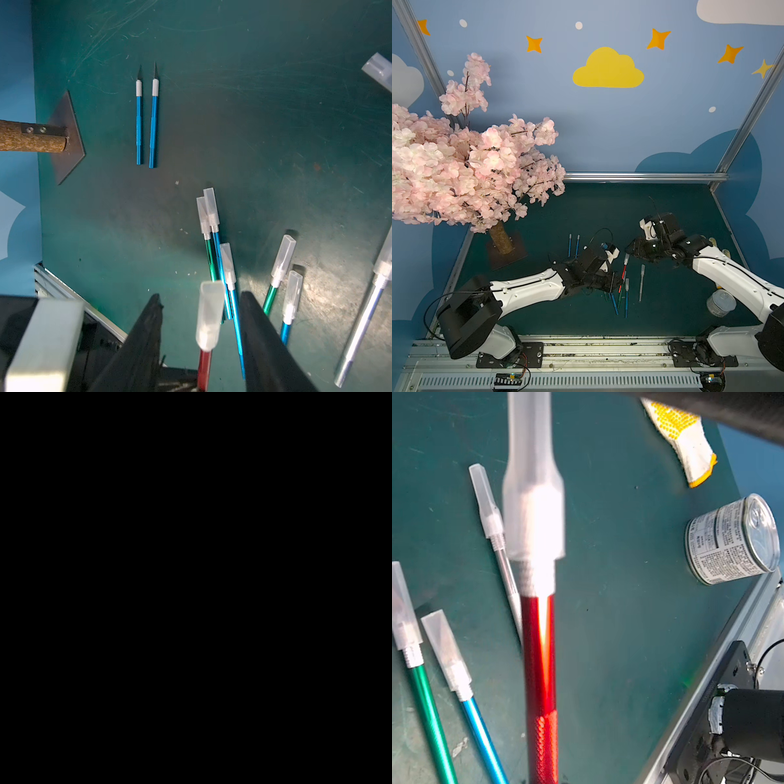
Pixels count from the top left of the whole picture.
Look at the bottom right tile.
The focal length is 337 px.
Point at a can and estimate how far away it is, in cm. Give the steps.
Pixel: (732, 540)
Edges: (685, 549), (777, 530)
Span in pixels = √((777 - 685)² + (549 - 530)²) = 94 px
Actual span ≈ 9.3 cm
Distance from the camera = focal length × actual span / span in pixels = 337 × 9.3 / 94 = 33.3 cm
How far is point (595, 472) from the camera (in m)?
0.276
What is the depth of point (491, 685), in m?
0.197
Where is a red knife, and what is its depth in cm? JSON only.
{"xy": [540, 683], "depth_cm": 7.6}
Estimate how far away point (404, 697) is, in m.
0.167
